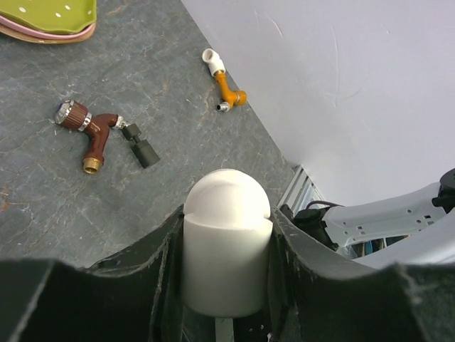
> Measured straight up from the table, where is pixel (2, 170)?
Its height is 0.0 cm.
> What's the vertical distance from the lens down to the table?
The camera is at 37.3 cm.
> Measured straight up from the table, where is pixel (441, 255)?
Its height is 31.8 cm.
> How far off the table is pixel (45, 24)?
It's 3.7 cm up.
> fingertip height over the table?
The tips are 27.4 cm up.
